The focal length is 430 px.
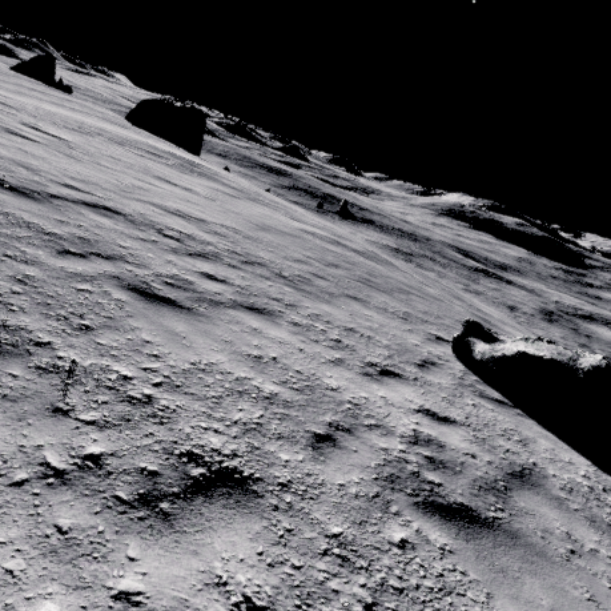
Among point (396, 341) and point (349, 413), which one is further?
point (396, 341)

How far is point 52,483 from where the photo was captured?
2.24 m

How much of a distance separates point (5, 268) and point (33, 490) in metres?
3.18

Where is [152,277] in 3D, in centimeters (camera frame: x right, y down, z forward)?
(-222, -39, 598)

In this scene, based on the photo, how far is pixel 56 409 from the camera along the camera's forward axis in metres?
2.80

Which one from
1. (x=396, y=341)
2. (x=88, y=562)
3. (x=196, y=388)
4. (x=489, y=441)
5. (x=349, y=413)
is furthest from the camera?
(x=396, y=341)

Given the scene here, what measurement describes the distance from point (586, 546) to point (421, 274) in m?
26.0

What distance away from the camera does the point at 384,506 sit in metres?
3.46

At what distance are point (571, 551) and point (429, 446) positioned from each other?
150 cm

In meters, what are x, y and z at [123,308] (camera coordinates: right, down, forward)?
(-2.09, 0.04, 4.68)

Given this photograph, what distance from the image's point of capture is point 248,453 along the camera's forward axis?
330cm

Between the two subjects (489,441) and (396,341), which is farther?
(396,341)

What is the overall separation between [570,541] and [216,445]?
362cm

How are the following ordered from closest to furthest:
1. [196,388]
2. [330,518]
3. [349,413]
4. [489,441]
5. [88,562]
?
[88,562] < [330,518] < [196,388] < [349,413] < [489,441]

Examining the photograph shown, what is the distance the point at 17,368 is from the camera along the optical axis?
9.93 feet

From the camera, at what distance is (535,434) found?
6728mm

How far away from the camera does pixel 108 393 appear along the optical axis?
322 cm

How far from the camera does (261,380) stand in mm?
4544

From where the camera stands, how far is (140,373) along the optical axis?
3.67m

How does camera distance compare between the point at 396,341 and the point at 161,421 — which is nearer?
the point at 161,421

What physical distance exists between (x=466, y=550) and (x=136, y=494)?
8.70 ft

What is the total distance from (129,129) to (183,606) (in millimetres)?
49007

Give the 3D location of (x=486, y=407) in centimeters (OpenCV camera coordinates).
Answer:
(282, 165, 696)
